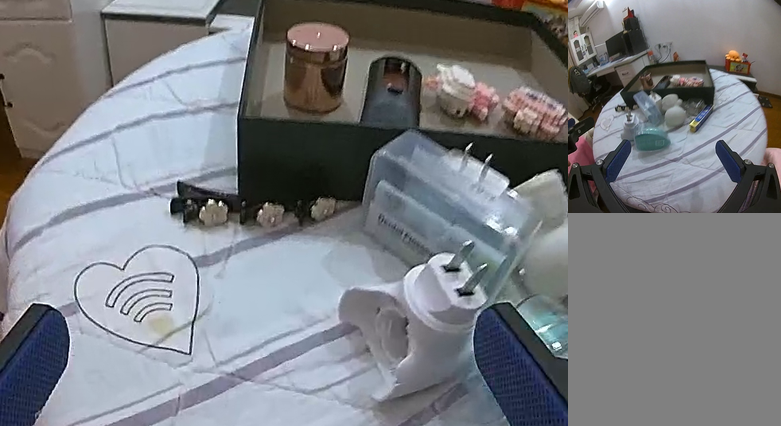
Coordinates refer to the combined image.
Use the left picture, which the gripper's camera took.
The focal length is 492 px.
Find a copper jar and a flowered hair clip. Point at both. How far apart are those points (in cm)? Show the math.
Copper jar: pixel (317, 65), depth: about 33.9 cm
Flowered hair clip: pixel (255, 212), depth: about 27.3 cm
Difference across the image: about 10.5 cm
Depth difference = 33.9 - 27.3 = 6.6 cm
Distance = sqrt(difference across the image^2 + depth difference^2) = sqrt(10.5^2 + 6.6^2) = 12.4 cm
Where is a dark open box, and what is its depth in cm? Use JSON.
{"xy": [305, 151], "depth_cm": 27.3}
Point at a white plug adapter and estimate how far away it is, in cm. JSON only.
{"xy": [442, 306], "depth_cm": 17.9}
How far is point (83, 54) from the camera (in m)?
1.187
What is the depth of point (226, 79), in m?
0.397
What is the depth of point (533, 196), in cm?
23.4
